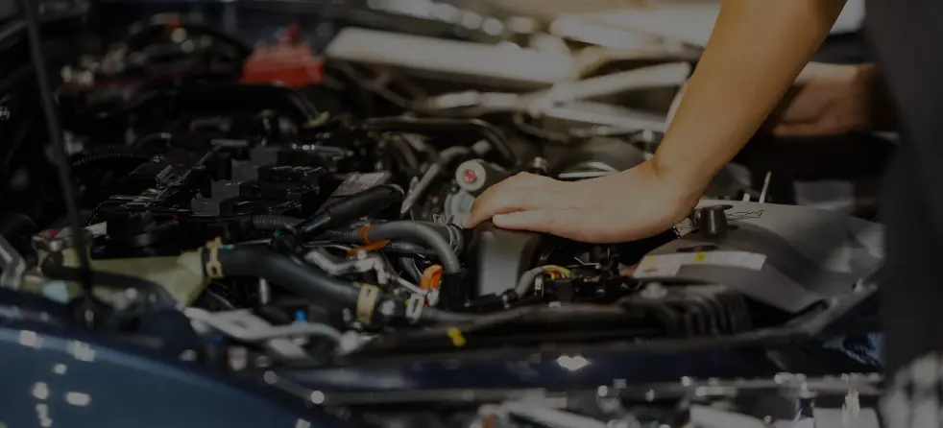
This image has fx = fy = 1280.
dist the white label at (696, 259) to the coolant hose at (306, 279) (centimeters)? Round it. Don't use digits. thirty-four centimetres
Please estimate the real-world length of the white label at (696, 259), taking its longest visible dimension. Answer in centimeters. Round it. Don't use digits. eleven centimetres
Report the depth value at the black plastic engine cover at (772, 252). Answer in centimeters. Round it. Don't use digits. one hundred eleven centimetres
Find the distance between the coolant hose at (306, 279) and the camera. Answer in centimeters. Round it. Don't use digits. one hundred twelve centimetres
